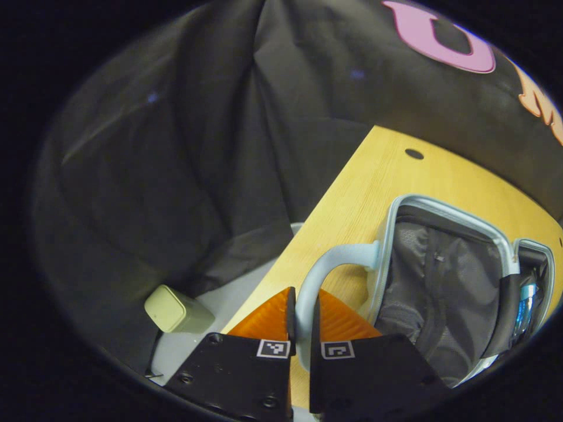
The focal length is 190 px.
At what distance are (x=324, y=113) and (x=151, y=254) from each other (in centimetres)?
72.4

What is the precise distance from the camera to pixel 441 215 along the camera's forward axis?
0.161 metres

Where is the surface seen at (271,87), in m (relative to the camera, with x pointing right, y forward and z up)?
(-0.046, 0.461, 0.429)

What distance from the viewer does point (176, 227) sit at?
19.52 inches

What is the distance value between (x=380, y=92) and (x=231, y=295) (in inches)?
41.35

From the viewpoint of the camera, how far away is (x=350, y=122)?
50.1 cm

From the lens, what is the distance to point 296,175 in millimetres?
717

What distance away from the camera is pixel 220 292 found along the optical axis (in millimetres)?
787

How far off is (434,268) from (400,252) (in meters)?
0.051

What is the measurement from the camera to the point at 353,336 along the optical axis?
0.067 m

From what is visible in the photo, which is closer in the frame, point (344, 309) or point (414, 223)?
point (344, 309)

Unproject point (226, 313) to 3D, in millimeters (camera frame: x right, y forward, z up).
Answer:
(-272, 726, -529)

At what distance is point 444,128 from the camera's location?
1.076 ft

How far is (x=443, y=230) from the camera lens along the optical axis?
166mm

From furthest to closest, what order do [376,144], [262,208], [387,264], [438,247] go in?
[262,208], [376,144], [438,247], [387,264]

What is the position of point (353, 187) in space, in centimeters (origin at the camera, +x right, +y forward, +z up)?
(12.4, 30.6, 4.7)

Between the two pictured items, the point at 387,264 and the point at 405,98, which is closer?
the point at 387,264

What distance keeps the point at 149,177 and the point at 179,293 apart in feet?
1.828

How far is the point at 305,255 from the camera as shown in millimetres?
228

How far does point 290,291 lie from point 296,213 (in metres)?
0.737

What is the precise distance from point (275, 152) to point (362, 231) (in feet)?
1.624

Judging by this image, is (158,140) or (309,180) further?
(309,180)

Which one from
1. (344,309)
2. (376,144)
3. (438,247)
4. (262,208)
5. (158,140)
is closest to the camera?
(344,309)
